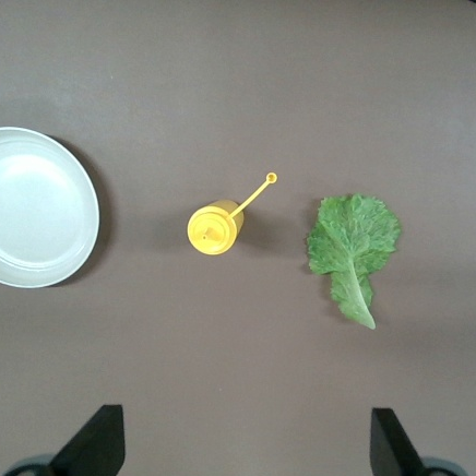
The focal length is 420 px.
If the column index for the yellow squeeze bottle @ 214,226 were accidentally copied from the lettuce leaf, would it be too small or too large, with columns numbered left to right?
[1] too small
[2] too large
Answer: [2] too large
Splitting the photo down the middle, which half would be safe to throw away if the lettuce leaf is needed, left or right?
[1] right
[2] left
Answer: [2] left
